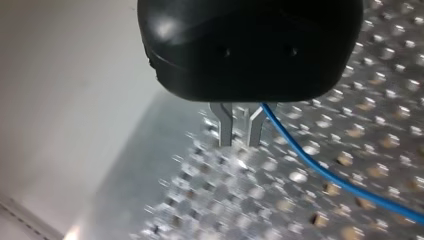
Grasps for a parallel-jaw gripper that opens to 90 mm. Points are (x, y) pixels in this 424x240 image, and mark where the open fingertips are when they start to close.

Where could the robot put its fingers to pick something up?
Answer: [[272, 147], [293, 119]]

